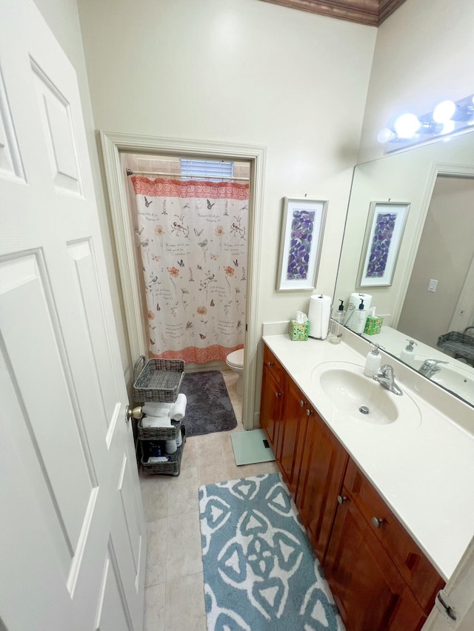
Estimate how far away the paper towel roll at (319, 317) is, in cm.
164.7
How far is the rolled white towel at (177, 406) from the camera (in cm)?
155.2
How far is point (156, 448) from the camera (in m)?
1.592
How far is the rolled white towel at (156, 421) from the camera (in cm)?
152.3
